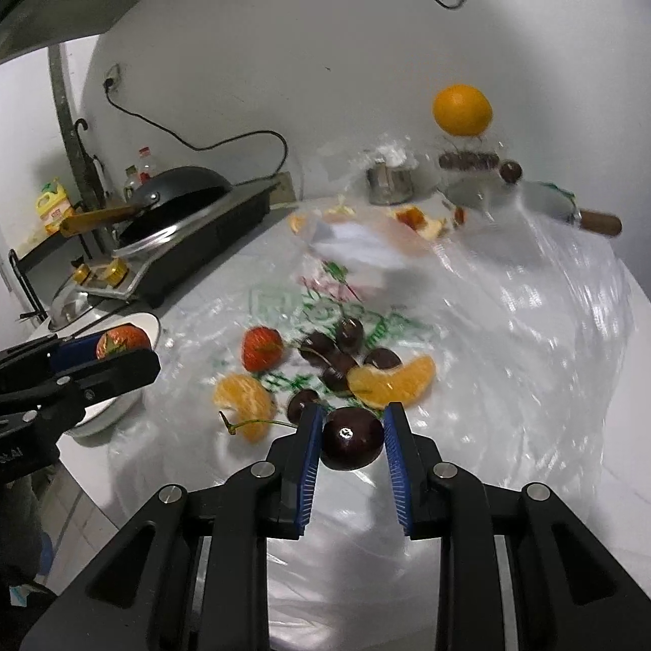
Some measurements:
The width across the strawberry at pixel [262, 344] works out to 3.6cm.
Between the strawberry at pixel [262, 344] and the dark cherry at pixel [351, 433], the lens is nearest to the dark cherry.
